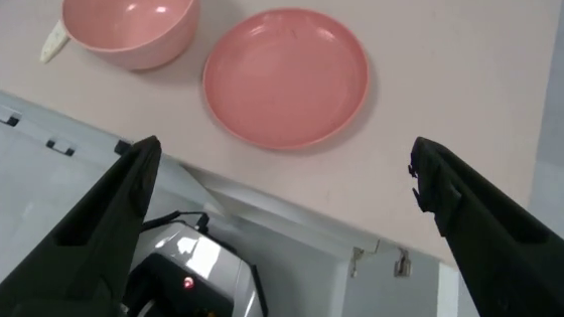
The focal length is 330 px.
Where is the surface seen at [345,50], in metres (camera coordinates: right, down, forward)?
(0.067, -0.115, 0.349)

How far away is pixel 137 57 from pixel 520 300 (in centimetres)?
32.8

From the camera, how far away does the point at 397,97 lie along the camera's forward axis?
34.1cm

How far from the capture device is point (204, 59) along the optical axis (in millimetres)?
373

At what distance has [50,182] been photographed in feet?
3.934

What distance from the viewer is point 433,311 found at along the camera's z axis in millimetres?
296

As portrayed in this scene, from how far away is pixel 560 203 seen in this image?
1017 mm

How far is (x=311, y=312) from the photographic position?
97.9 centimetres

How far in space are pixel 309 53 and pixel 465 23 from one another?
177 millimetres

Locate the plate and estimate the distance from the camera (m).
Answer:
[286,76], 0.360 m

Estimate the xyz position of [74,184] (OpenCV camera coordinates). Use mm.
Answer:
(-782, 98, 1187)

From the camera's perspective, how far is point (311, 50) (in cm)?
36.4

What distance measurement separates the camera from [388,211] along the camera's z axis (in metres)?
0.299

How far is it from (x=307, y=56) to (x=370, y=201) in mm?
172

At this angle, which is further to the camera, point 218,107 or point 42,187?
point 42,187

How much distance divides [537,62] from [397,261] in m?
0.272

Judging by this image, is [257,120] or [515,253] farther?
[257,120]

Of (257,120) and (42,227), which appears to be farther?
(42,227)
